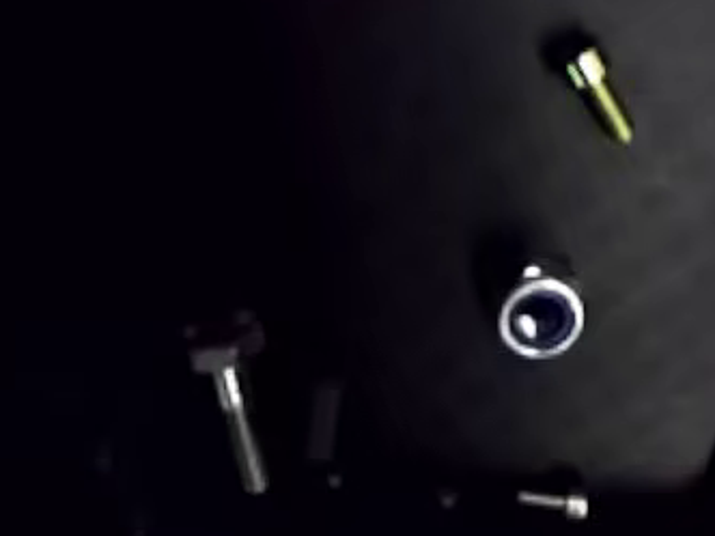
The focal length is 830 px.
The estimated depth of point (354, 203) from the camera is 16.7 cm.
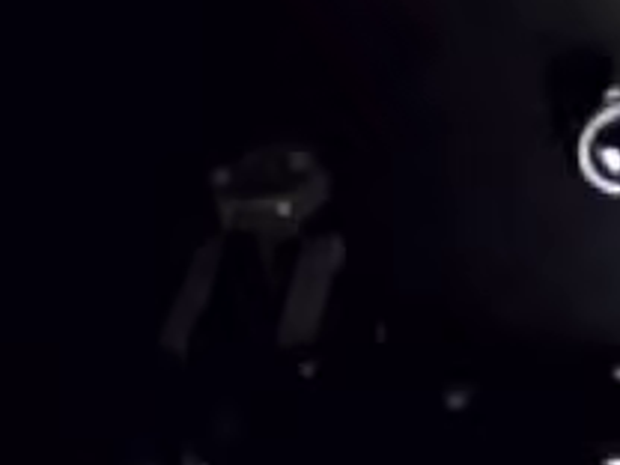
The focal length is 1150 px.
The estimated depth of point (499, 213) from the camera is 21.4 cm.
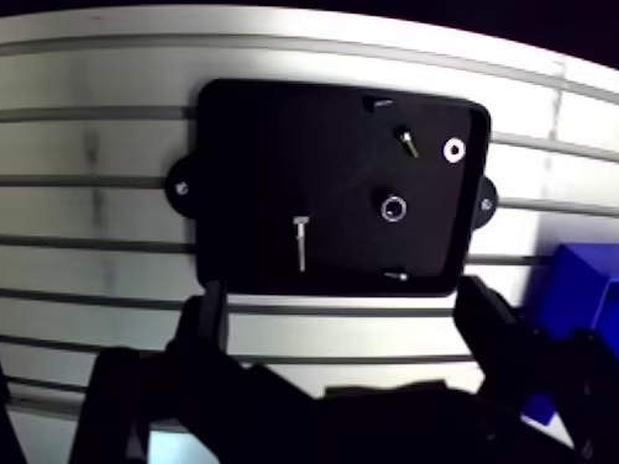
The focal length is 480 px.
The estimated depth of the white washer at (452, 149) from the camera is 32.8 cm.
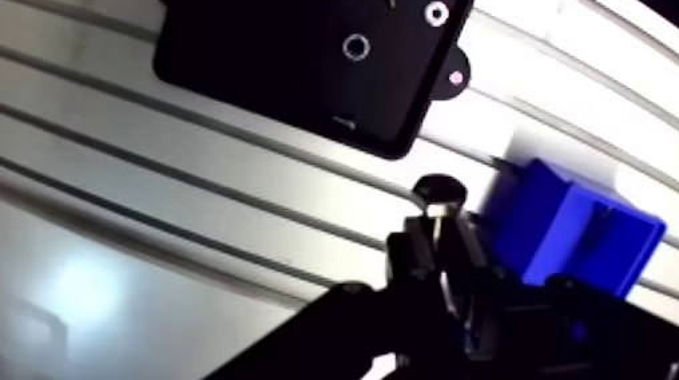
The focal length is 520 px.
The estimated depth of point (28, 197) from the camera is 40.4 cm.
